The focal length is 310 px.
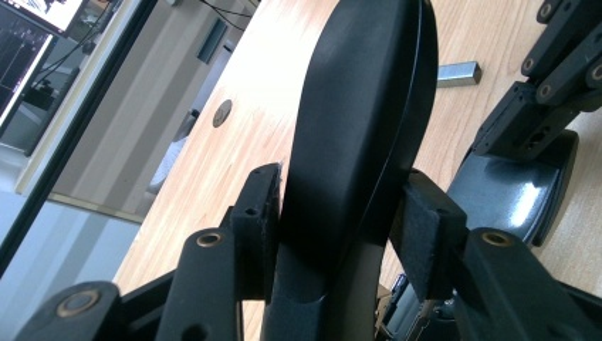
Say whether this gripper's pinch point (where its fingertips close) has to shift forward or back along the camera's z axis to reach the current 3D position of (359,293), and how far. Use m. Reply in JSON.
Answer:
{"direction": "back", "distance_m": 0.037}

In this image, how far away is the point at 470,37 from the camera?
23.0 centimetres

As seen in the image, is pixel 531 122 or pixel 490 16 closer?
pixel 531 122

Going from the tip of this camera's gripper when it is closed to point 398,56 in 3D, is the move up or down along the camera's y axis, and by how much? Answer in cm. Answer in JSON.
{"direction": "up", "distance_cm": 3.1}

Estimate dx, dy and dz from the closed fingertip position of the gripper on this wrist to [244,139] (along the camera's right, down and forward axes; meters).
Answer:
(-0.083, -0.047, 0.288)

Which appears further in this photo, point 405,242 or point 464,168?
point 464,168

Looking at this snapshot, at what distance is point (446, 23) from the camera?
0.821 ft

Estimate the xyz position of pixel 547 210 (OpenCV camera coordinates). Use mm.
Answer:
(120, 20, 149)

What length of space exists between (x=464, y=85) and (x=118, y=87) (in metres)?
1.403

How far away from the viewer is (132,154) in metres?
1.363

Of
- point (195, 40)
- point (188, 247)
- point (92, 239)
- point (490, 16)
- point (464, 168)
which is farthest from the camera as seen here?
point (195, 40)

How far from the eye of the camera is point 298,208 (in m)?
0.079

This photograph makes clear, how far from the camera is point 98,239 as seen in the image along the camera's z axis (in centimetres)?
128.9

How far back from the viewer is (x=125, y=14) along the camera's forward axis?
1.081 meters

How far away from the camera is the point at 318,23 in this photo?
39.0 cm

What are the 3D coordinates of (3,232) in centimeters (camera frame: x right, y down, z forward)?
(-104.7, 21.9, 107.7)

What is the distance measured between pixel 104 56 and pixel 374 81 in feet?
4.294

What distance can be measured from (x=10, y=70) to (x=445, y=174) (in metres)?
1.842

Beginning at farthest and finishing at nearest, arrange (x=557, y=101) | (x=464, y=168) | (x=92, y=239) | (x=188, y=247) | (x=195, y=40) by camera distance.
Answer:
(x=195, y=40), (x=92, y=239), (x=464, y=168), (x=557, y=101), (x=188, y=247)

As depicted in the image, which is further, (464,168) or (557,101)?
(464,168)

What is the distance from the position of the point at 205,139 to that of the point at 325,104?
0.444 m

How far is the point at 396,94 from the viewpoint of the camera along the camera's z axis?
0.215 ft

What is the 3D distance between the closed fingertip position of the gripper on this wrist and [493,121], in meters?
0.099

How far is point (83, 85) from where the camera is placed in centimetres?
116.3

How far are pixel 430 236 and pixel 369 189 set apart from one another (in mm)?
18

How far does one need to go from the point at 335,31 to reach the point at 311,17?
374 mm

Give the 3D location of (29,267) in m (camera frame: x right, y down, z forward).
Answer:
(-1.031, 0.370, 1.158)
